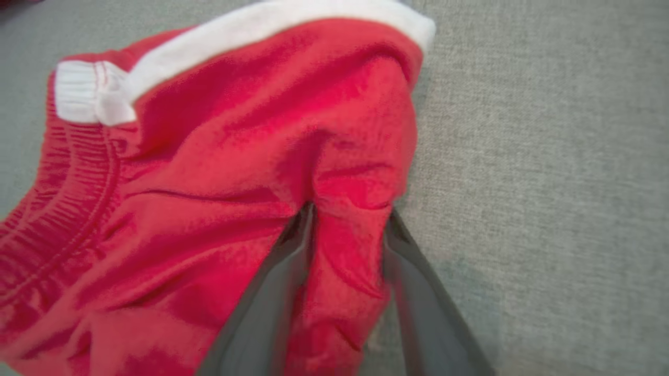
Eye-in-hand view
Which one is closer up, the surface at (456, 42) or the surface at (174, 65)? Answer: surface at (174, 65)
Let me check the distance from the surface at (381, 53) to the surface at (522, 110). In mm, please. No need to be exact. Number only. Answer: 63
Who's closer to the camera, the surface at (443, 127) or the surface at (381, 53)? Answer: surface at (381, 53)
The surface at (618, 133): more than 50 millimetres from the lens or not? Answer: yes
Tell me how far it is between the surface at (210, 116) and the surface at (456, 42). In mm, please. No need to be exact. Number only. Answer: 110
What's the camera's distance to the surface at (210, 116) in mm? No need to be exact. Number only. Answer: 98
